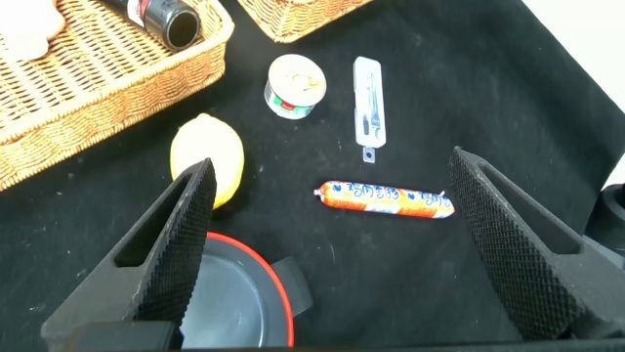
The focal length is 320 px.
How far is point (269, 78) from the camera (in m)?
0.339
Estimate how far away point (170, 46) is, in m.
0.317
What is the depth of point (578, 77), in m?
0.592
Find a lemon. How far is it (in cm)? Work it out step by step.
Pixel: (207, 138)
Edges: (177, 134), (240, 180)
Span in pixels = √((240 - 177)² + (180 - 134)²) = 78 px
Actual span ≈ 6.6 cm
Distance from the camera = focal length × actual span / span in pixels = 320 × 6.6 / 78 = 27.1 cm
